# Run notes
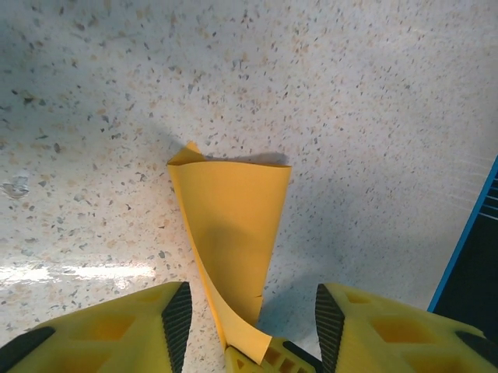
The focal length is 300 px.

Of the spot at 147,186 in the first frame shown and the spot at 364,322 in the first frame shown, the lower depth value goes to the spot at 364,322 in the first frame shown.
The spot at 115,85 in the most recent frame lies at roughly 121 millimetres from the camera.
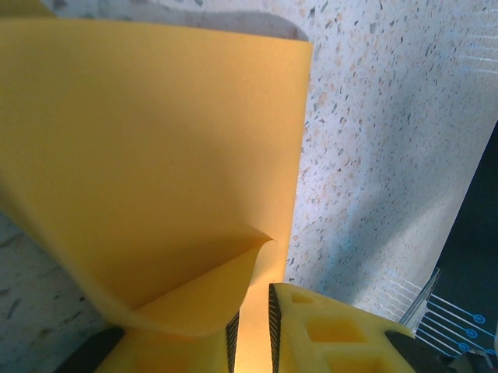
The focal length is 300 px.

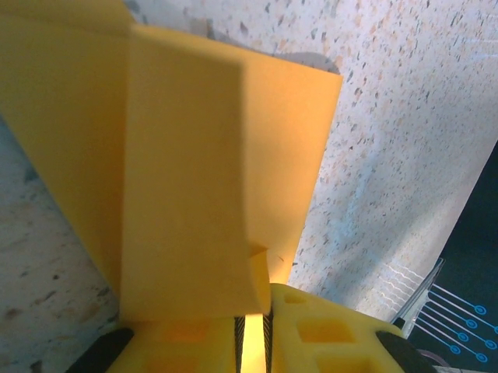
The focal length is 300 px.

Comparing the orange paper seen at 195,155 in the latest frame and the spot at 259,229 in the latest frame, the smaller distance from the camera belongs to the orange paper seen at 195,155 in the latest frame.
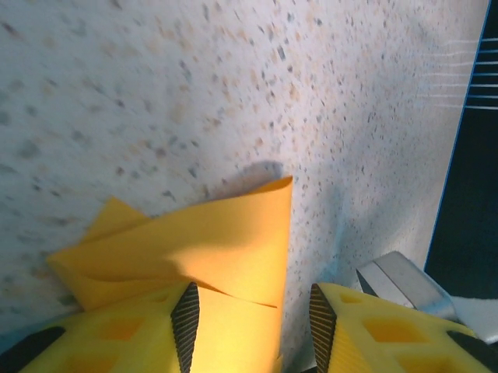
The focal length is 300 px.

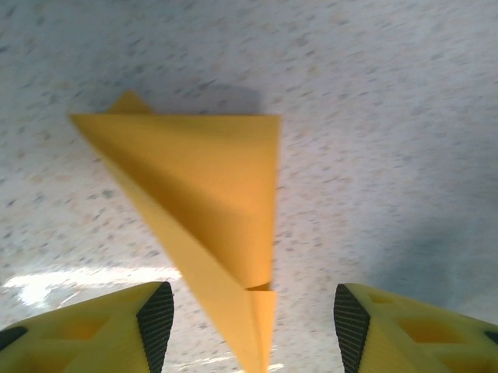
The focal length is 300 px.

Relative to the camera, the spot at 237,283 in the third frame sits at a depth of 65 millimetres.
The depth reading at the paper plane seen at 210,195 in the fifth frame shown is 152 millimetres.
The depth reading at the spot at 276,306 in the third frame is 72 millimetres.
